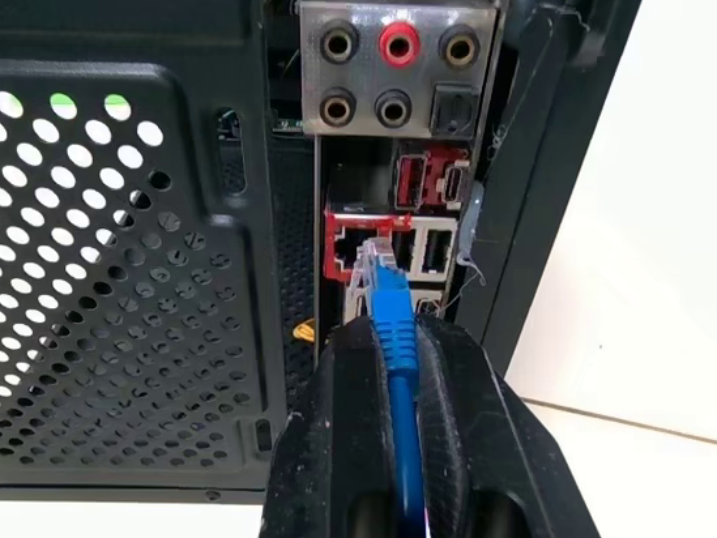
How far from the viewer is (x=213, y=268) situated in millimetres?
126

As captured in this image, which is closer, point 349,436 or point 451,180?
point 349,436

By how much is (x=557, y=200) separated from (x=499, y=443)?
0.247 feet

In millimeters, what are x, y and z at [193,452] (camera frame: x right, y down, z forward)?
(-57, 64, 174)

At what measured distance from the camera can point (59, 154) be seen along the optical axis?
10.6cm

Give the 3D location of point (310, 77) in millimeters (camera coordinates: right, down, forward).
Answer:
(-10, -38, 103)

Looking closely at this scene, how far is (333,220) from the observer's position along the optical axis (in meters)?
0.123

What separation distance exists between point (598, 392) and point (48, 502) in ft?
0.794

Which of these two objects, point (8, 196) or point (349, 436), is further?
point (8, 196)

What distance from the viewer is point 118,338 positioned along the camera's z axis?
0.140m

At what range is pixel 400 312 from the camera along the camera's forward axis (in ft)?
0.319

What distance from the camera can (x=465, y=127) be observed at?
0.359ft

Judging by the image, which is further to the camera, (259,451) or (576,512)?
(259,451)

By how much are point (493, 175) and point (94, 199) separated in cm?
8.9

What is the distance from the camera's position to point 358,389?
0.070m

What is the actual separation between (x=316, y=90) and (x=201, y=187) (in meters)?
0.034

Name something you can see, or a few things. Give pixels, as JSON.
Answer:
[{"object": "blue ethernet cable", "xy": [395, 328]}]

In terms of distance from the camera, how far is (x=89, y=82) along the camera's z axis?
98mm
